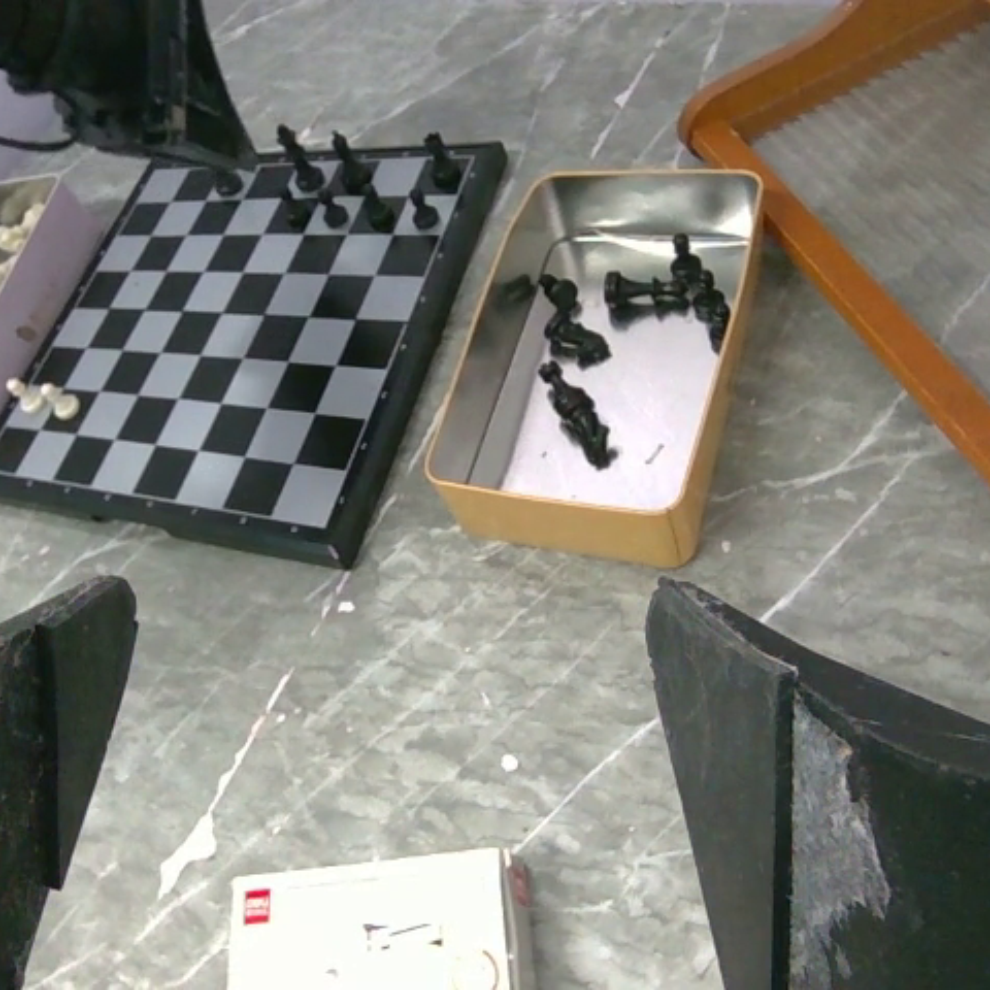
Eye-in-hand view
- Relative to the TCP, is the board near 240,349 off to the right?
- No.
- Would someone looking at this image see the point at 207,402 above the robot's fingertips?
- Yes.
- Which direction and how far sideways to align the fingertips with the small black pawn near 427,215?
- Right 7 mm.
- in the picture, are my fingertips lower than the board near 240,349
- Yes.
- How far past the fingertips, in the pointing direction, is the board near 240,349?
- Approximately 321 mm.
